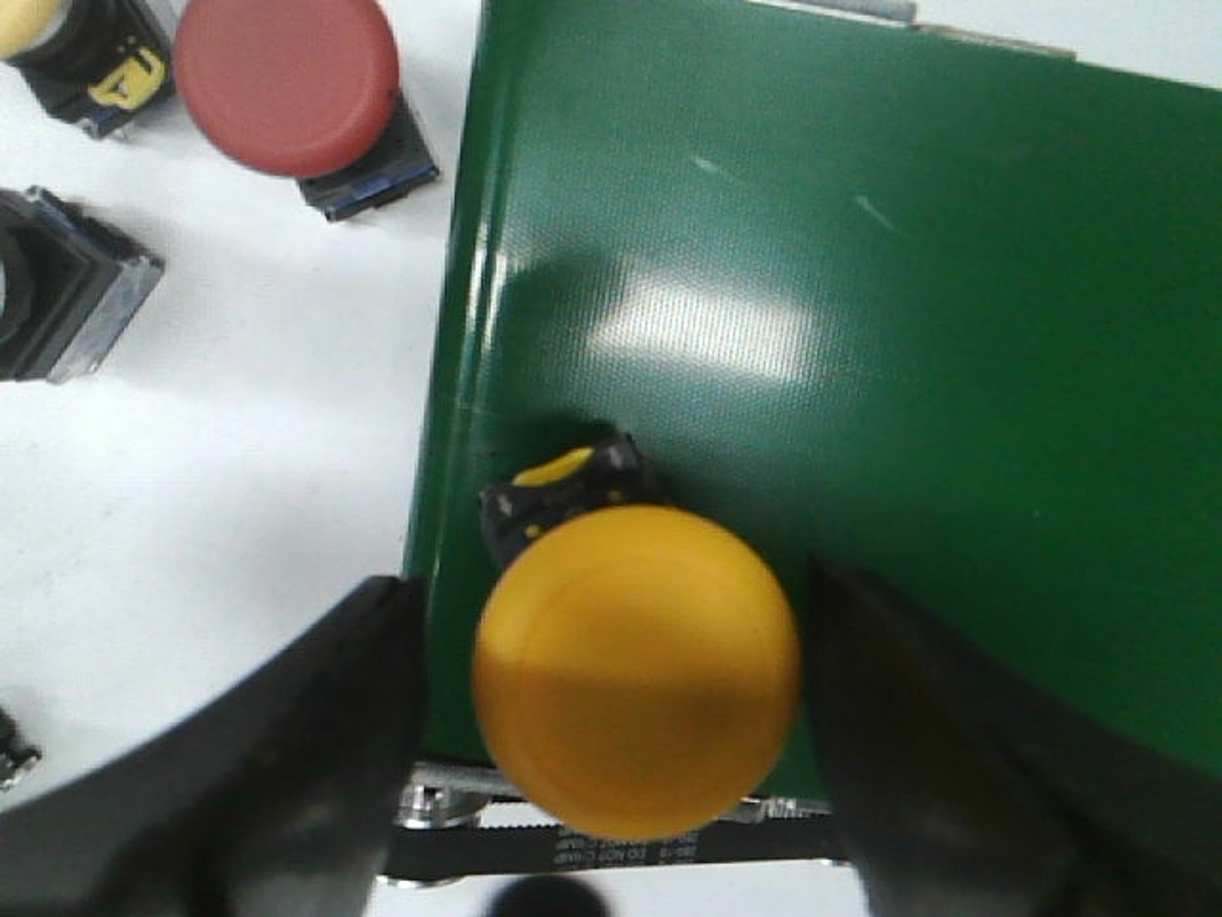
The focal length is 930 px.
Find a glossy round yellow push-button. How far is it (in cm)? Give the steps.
Pixel: (634, 686)
Endpoints: (636, 507), (636, 839)
Size in pixels = 839 − 507 = 332 px
Physical size ≈ 3.8 cm
Depth = focal length × physical size / size in pixels = 930 × 3.8 / 332 = 10.6 cm
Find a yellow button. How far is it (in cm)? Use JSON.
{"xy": [20, 29], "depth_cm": 16.4}
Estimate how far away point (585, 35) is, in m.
0.171
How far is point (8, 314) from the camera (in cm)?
18.5
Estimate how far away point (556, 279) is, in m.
0.176
